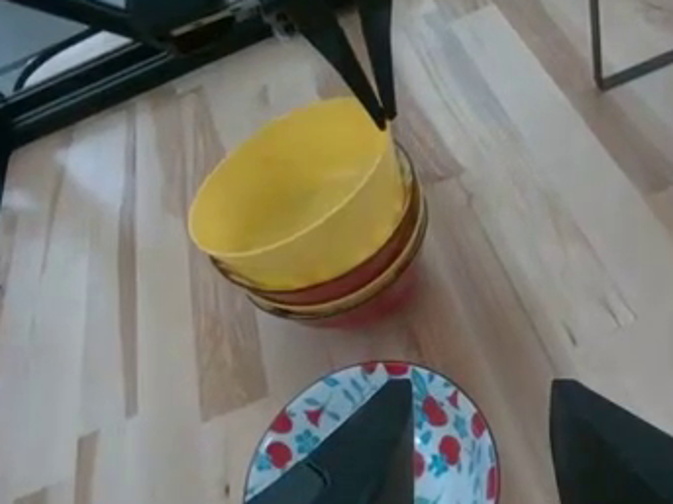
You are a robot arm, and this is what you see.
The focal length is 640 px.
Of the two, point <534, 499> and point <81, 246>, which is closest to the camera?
Looks like point <534, 499>.

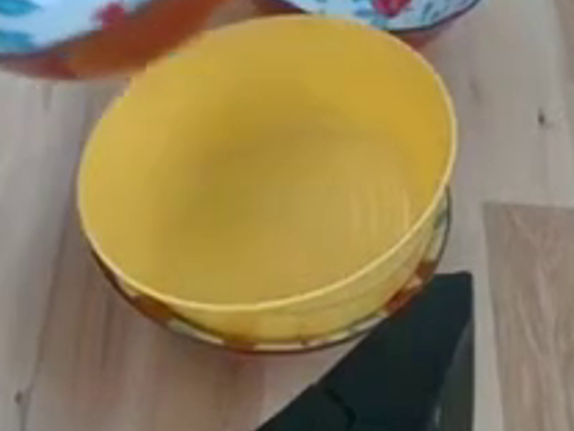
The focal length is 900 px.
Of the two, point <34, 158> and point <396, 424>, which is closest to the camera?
Looks like point <396, 424>.

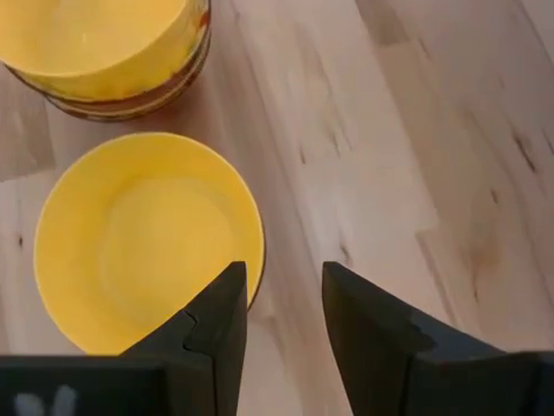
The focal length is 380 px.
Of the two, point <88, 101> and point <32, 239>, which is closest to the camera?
Looks like point <88, 101>.

